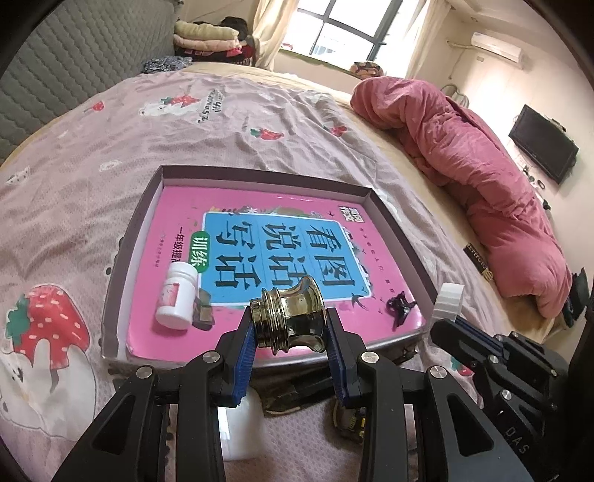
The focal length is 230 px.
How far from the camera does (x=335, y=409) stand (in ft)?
0.503

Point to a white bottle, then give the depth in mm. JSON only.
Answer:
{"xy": [178, 295], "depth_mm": 144}

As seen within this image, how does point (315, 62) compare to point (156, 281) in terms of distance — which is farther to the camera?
point (315, 62)

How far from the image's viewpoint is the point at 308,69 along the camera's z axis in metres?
2.096

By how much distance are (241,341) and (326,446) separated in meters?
0.129

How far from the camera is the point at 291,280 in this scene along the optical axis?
0.699 feet

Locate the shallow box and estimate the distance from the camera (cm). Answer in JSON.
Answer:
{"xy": [267, 174], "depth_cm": 28.0}

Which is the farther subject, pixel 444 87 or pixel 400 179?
pixel 444 87

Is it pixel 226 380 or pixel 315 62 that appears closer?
pixel 226 380

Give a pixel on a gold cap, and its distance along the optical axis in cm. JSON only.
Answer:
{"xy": [291, 315], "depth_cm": 10.2}

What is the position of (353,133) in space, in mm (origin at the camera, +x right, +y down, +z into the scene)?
(159, -320, 532)

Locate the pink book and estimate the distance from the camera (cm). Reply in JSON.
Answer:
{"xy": [260, 260], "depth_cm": 21.9}

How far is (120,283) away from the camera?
0.462ft

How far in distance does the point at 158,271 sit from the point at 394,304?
0.754ft

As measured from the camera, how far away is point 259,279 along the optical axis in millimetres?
204

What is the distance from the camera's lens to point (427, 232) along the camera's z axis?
0.361 meters

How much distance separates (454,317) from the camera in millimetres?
120

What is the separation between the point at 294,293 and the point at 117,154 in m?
0.361

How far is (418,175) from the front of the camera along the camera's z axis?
0.625 meters

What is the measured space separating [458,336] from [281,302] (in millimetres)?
111

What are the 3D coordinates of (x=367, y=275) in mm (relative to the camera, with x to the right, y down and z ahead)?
(83, 24, 247)
